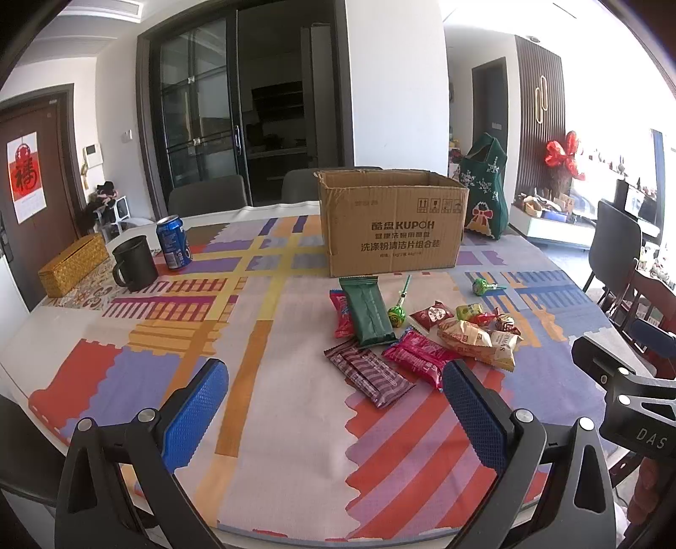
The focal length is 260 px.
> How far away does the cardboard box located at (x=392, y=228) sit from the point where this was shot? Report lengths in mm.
375mm
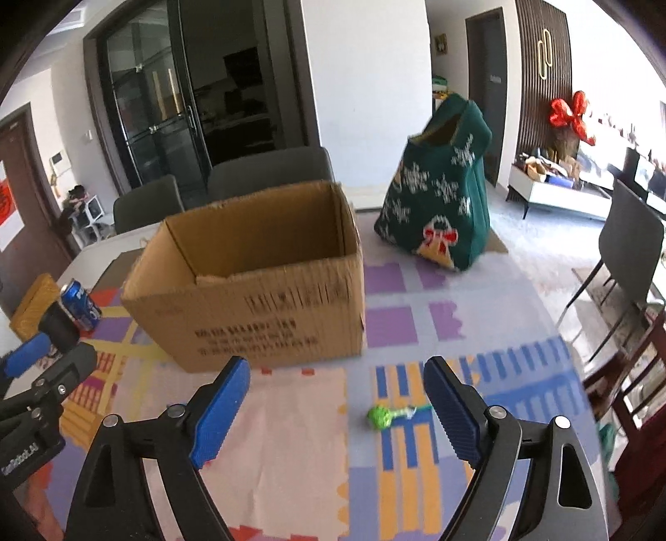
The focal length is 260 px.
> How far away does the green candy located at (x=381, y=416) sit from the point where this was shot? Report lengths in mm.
212mm
